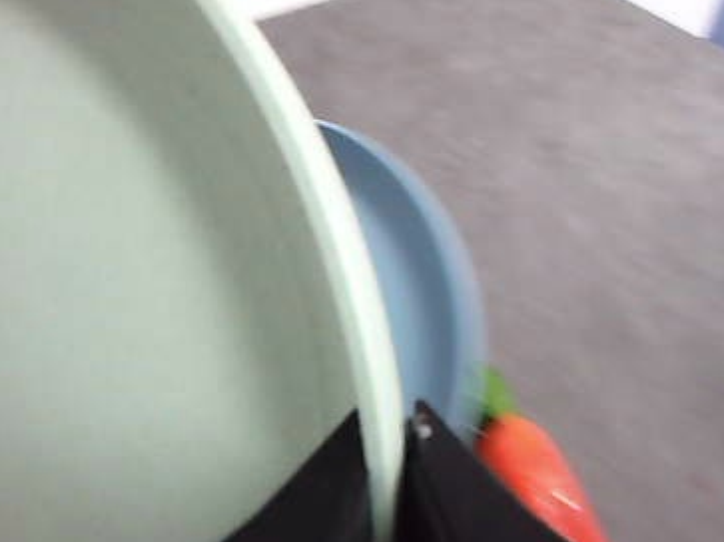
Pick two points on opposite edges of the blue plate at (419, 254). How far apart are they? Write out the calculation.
True size ≈ 12.3 cm
Edges: (380, 145), (469, 439)
Apparent size = sqrt((469 - 380)^2 + (439 - 145)^2) = 307 px
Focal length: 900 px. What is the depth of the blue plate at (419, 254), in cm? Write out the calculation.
Depth = focal length * true size / apparent size = 900 * 12.3 / 307 = 36.1 cm
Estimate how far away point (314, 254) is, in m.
0.112
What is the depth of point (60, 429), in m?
0.180
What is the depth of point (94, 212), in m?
0.167
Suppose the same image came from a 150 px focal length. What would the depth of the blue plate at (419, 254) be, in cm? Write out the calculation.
Depth = focal length * true size / apparent size = 150 * 12.3 / 307 = 6.0 cm
